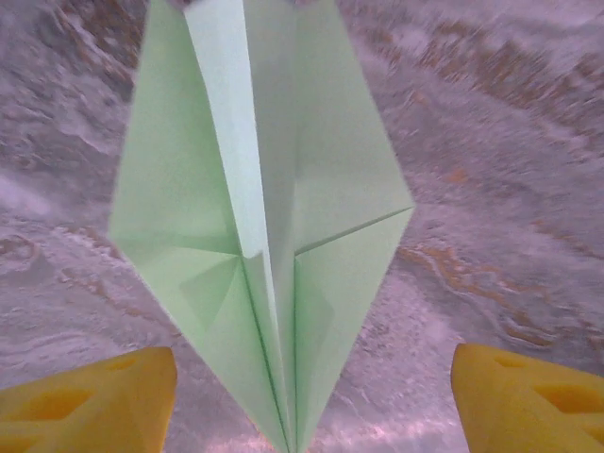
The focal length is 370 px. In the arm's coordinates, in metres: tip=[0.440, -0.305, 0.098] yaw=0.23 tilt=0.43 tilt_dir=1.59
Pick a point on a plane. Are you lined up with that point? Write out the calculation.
Plane: pixel (264, 217)
Where the gripper would land: (297, 306)
Error right in the picture: about -0.013 m
Error up in the picture: about 0.037 m
Picture right, in the arm's axes = (cos(yaw), sin(yaw)) = (cos(0.23), sin(0.23)) = (0.974, 0.228)
Picture up, in the arm's axes = (-sin(yaw), cos(yaw)) = (-0.228, 0.974)
Move = error right * picture right + error up * picture up = -0.013 * (0.974, 0.228) + 0.037 * (-0.228, 0.974) = (-0.021, 0.033) m
Goal = tip + move = (0.440, -0.305) + (-0.021, 0.033) = (0.419, -0.272) m
Distance to move = sqrt((-0.021)^2 + 0.033^2) = 0.039 m
Lined up (within 0.02 m)? 0.039 >= 0.02, so no
